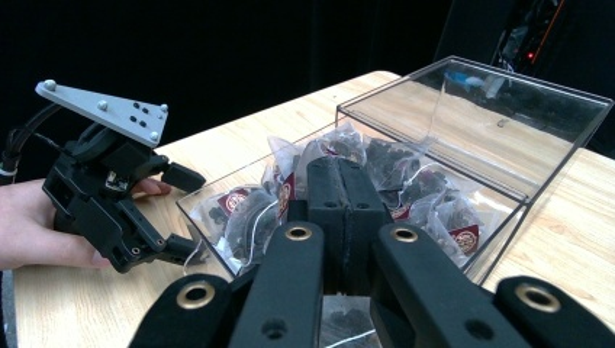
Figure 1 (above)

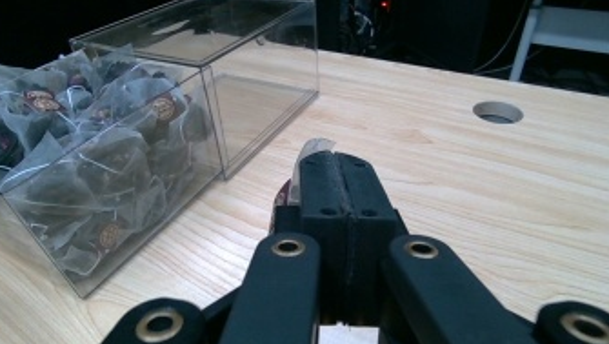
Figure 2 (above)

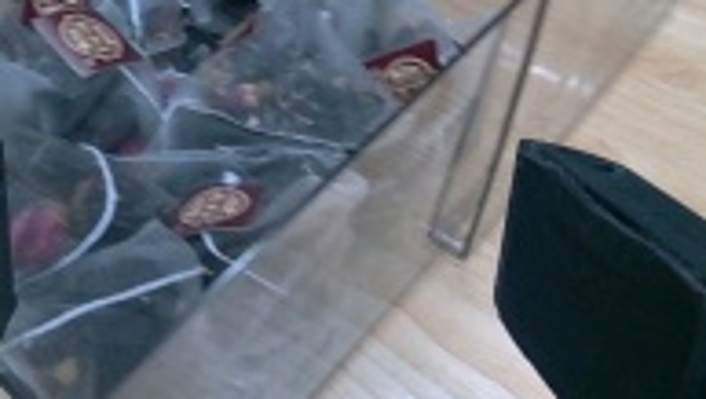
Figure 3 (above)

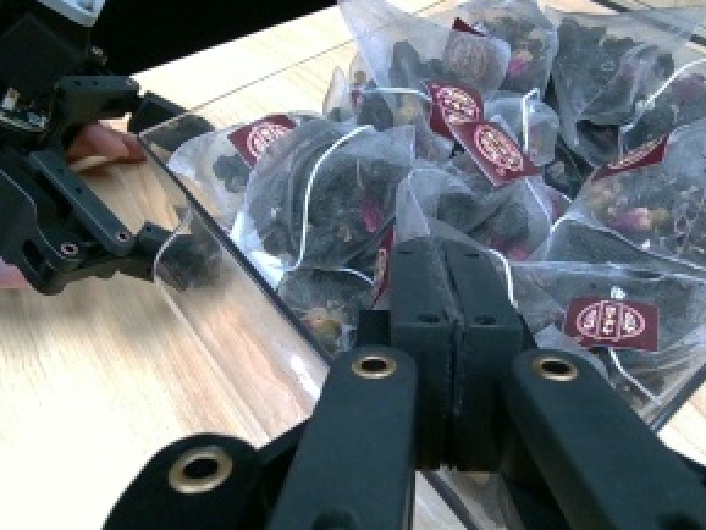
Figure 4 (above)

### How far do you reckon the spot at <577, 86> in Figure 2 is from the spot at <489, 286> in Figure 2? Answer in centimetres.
~198.8 centimetres.

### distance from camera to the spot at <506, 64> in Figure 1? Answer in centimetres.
~158.8 centimetres.

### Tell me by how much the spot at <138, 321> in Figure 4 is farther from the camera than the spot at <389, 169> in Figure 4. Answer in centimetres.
~9.6 centimetres.

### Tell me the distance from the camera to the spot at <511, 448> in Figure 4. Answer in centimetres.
~7.5 centimetres.

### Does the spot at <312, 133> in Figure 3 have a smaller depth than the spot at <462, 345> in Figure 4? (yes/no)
No.

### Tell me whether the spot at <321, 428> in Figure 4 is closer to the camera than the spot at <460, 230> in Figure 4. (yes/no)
Yes.

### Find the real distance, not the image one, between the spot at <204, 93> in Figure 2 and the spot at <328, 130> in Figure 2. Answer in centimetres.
~15.3 centimetres.

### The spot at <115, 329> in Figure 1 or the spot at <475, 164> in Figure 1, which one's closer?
The spot at <115, 329> in Figure 1.

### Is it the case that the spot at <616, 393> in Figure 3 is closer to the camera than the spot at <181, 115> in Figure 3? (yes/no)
Yes.

